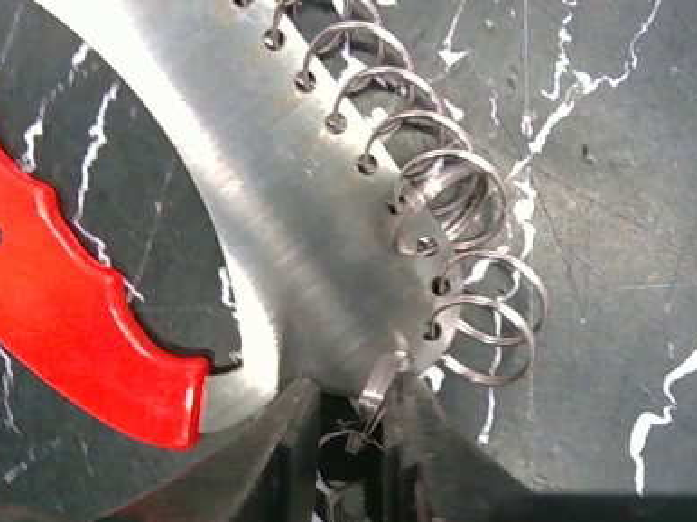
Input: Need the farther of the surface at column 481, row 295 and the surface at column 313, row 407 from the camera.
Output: surface at column 481, row 295
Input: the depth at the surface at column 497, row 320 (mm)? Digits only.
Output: 148
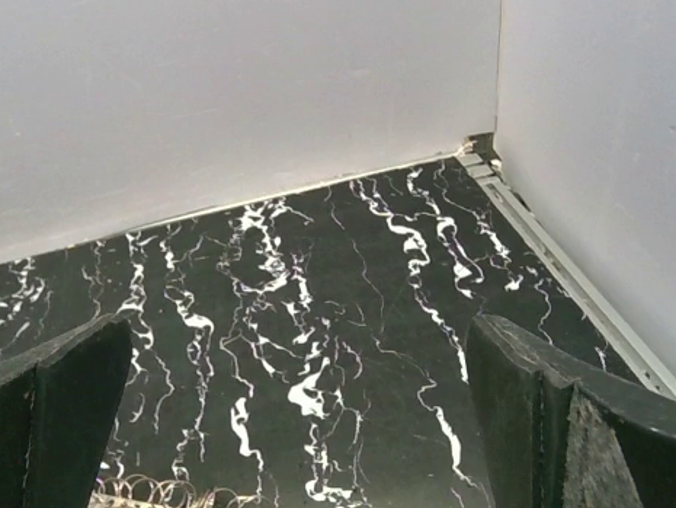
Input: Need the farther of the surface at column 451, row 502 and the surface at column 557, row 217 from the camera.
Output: surface at column 557, row 217
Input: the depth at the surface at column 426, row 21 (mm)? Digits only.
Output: 615
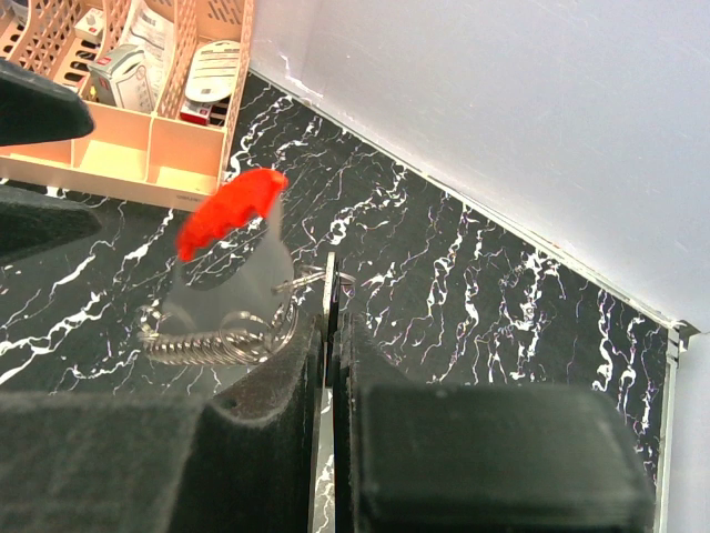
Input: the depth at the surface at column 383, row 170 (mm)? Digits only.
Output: 683
